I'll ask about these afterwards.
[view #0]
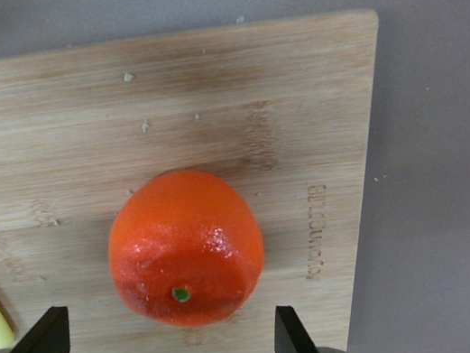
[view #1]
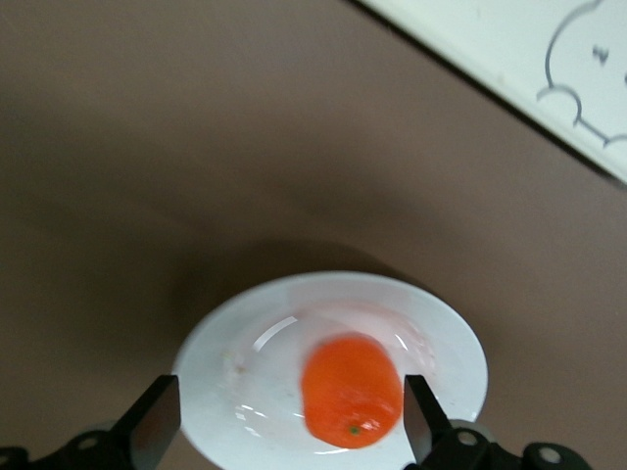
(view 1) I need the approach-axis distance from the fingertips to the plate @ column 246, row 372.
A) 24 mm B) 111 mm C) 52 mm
B
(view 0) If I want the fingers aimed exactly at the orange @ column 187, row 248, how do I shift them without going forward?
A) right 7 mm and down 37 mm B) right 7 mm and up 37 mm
B
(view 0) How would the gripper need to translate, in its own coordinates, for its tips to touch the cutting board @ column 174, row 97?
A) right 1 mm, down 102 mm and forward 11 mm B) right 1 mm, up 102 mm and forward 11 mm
B
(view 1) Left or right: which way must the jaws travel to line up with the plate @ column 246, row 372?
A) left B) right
A
